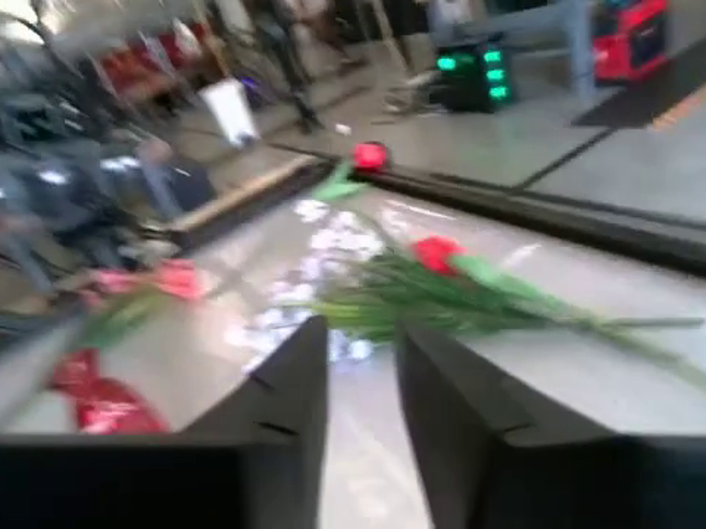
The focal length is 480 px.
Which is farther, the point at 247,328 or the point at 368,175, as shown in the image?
the point at 368,175

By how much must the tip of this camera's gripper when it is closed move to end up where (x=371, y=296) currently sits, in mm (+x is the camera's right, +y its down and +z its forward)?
(15, 10, 319)

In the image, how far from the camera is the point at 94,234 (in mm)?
615

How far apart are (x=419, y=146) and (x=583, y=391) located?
3.267 meters

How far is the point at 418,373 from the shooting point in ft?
0.294

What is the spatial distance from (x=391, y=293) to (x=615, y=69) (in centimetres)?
335.1

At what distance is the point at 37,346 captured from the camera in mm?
592

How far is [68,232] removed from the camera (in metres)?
0.596

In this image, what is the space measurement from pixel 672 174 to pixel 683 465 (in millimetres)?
2481

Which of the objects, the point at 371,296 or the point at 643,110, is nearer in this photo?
the point at 371,296

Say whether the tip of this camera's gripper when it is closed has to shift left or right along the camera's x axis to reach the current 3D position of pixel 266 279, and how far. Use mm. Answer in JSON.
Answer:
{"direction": "left", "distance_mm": 101}

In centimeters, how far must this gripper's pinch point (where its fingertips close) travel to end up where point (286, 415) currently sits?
4.8

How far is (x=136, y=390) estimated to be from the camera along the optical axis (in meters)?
0.438

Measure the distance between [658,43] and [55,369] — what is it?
3.796 meters

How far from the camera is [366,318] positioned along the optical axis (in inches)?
15.17

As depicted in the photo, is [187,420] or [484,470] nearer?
[484,470]

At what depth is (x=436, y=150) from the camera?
10.688 feet

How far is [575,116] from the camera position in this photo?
294.2cm

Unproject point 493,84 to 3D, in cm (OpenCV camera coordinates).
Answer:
(97.6, -126.5, 341.9)

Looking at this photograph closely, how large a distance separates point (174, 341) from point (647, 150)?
2497 millimetres

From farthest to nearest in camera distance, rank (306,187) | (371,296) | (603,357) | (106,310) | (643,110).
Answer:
1. (643,110)
2. (306,187)
3. (106,310)
4. (371,296)
5. (603,357)

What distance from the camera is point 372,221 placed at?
57.5 cm

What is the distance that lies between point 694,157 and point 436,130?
1751 millimetres

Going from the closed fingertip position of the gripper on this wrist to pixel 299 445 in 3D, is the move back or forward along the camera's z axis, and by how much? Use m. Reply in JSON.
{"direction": "back", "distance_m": 0.049}

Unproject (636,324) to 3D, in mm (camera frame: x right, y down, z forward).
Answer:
(187, 39, 331)

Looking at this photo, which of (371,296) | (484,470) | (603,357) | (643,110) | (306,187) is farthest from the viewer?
(643,110)

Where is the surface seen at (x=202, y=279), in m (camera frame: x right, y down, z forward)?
(-0.196, 0.020, 0.601)
